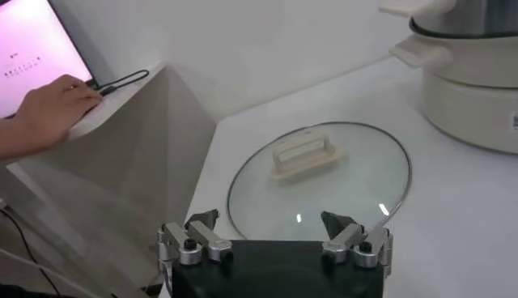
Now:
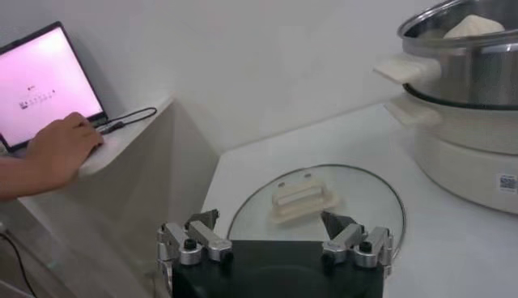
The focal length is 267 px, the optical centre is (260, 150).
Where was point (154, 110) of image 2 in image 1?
[147, 72]
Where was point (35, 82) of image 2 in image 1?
[17, 49]
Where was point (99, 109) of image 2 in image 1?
[89, 76]
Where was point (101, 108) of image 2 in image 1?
[91, 76]
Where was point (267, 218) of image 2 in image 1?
[268, 176]
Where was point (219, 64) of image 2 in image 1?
[213, 23]
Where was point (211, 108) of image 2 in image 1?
[206, 72]
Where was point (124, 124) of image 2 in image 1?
[115, 87]
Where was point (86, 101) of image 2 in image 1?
[74, 68]
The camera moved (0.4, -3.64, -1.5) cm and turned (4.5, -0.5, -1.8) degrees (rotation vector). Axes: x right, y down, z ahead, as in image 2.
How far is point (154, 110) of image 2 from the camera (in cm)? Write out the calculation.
Same point in image 1: (147, 72)
Lens distortion: small
Corrected for the turn = (147, 72) rotated by (-4.5, 0.5, 1.8) degrees = (154, 91)
Shift in y = 91 - 110 = -19 px
Pixels from centre = 91 - 150 = -59 px
Depth = (focal length * move down - pixels from centre * move ahead) / shift = (267 * (-3.64) - (-59) * (-1.5)) / (-19) = (-971.88 - 88.5) / (-19) = -1060.38 / (-19) = 55.8 cm
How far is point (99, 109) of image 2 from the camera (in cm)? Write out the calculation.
Same point in image 1: (89, 76)
Lens distortion: small
Corrected for the turn = (89, 76) rotated by (-4.5, 0.5, 1.8) degrees = (97, 93)
Shift in y = 93 - 109 = -16 px
Pixels from centre = 93 - 150 = -57 px
Depth = (focal length * move down - pixels from centre * move ahead) / shift = (267 * (-3.64) - (-57) * (-1.5)) / (-16) = (-971.88 - 85.5) / (-16) = -1057.38 / (-16) = 66.1 cm
